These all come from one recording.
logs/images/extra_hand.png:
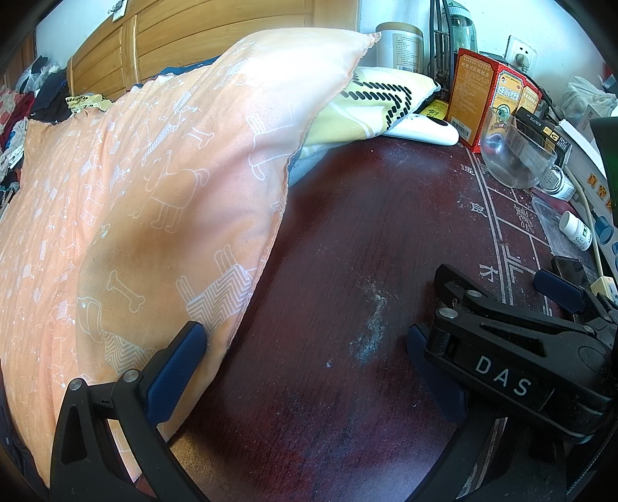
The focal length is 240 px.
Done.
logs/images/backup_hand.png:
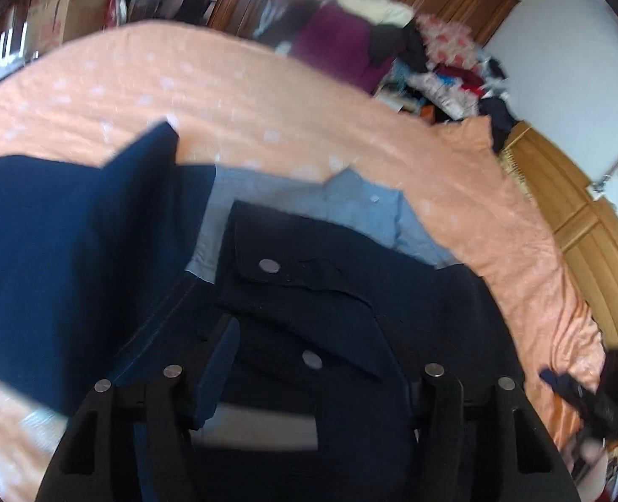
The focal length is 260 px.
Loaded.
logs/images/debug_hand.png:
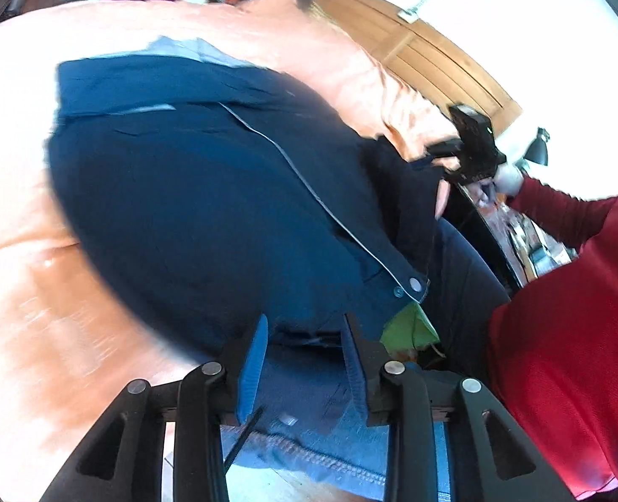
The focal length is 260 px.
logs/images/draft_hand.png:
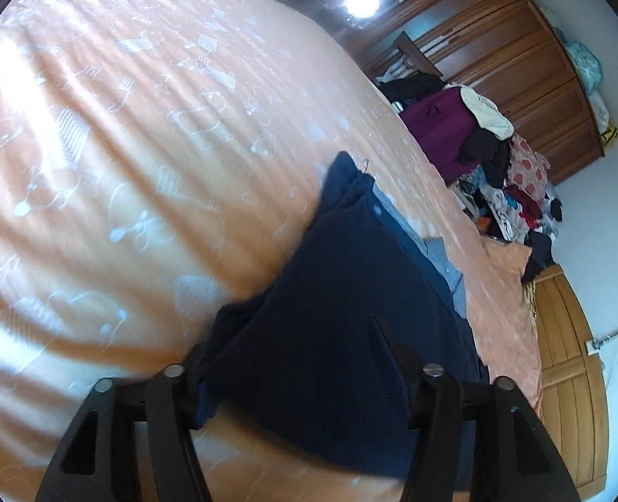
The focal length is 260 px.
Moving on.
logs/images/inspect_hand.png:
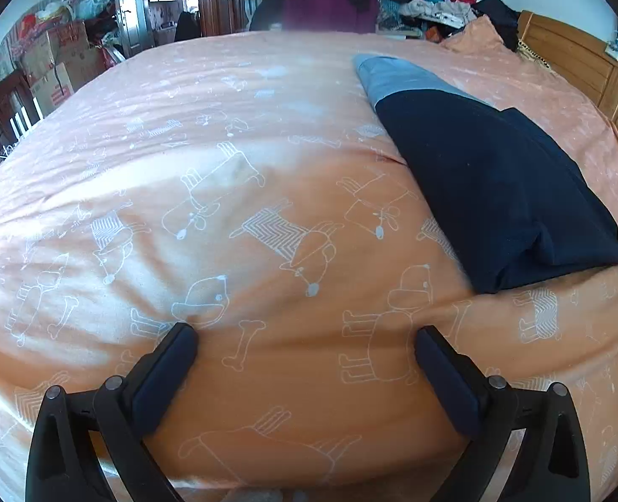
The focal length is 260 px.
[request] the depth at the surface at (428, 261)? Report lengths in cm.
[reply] 12.6
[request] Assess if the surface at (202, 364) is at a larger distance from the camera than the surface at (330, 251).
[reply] No.
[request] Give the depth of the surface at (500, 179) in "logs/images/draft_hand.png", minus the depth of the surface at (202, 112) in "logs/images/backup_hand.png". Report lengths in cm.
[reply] 93.8
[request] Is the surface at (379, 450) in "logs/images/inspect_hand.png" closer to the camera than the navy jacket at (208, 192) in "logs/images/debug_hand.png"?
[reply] Yes.
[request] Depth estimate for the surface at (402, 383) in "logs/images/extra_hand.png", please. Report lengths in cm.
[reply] 8.5
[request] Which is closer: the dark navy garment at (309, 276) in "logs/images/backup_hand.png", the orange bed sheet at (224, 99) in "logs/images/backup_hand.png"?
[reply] dark navy garment
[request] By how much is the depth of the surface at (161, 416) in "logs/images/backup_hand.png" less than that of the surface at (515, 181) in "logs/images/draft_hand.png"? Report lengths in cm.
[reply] 120.8
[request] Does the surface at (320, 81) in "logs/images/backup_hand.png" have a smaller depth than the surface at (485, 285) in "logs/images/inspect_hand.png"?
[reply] No.
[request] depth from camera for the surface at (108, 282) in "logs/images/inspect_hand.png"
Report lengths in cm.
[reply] 10.9
